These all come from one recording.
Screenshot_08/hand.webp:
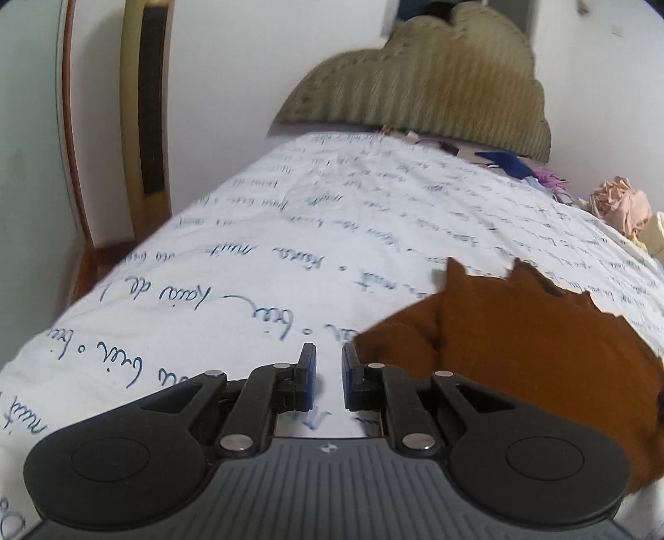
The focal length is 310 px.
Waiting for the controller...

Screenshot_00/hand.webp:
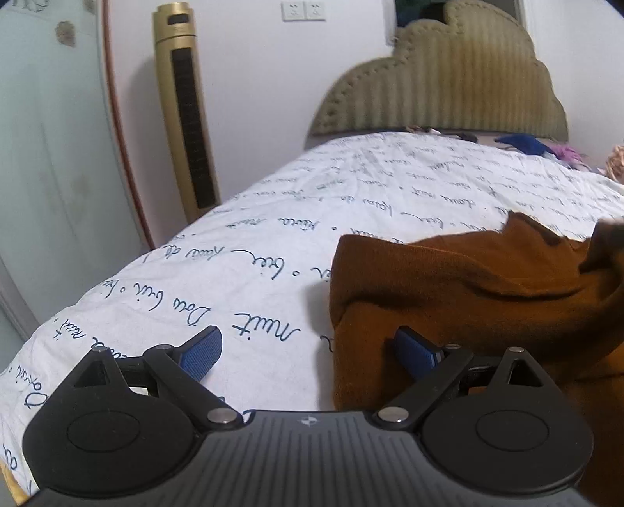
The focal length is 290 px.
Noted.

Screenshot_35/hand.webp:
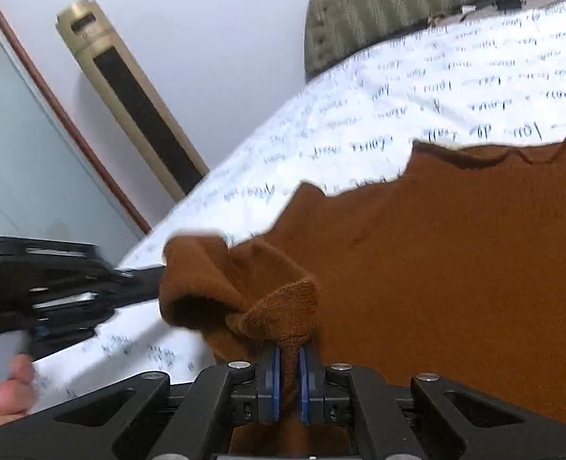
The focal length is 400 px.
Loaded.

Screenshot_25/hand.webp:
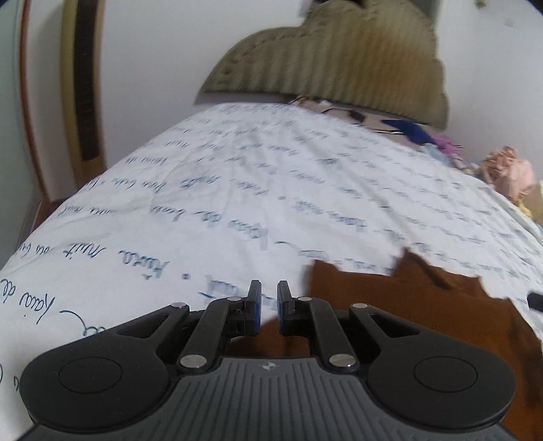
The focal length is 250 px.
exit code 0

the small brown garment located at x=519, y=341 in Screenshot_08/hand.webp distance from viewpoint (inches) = 9.4
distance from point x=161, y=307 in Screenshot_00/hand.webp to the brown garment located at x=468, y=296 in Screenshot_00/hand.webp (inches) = 8.4
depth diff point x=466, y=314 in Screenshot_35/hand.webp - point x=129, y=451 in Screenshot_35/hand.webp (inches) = 4.6
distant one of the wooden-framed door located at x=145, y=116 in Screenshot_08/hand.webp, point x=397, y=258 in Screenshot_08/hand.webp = wooden-framed door located at x=145, y=116 in Screenshot_08/hand.webp
